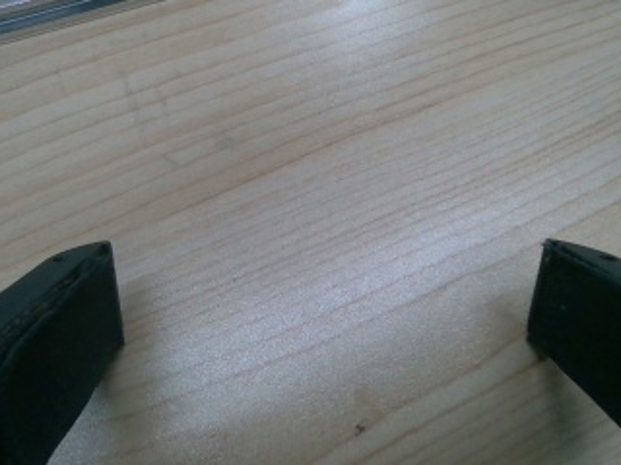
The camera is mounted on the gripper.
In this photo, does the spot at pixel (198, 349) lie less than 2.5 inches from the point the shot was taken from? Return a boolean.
false
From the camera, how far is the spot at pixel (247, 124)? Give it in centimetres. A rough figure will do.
12 centimetres
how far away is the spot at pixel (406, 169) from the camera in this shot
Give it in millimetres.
119 millimetres
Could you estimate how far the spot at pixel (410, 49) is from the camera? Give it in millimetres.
140 millimetres
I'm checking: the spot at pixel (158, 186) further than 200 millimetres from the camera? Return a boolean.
false
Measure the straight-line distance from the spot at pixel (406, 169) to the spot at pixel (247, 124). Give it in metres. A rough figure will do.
0.05 metres
